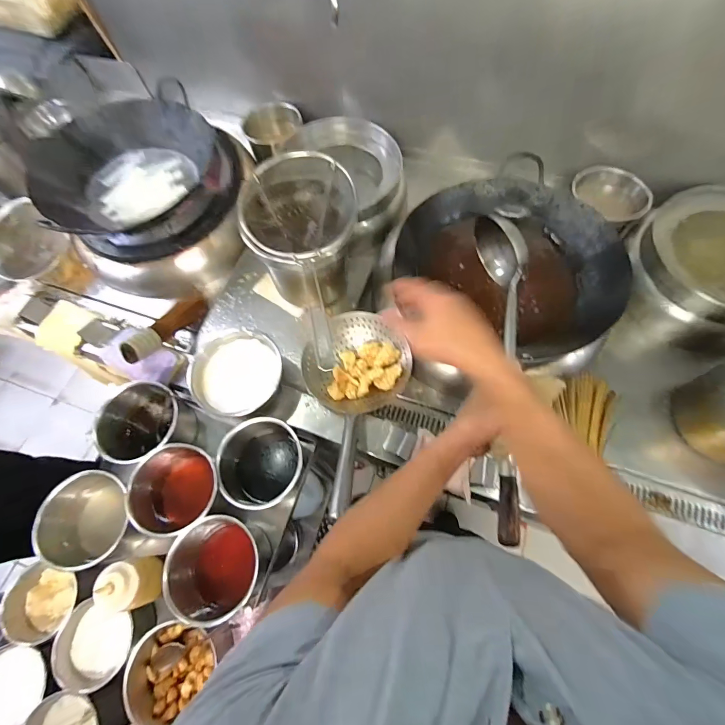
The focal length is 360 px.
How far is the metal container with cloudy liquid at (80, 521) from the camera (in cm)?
66.7
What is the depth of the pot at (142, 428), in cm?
72.7
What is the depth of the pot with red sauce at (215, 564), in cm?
63.8
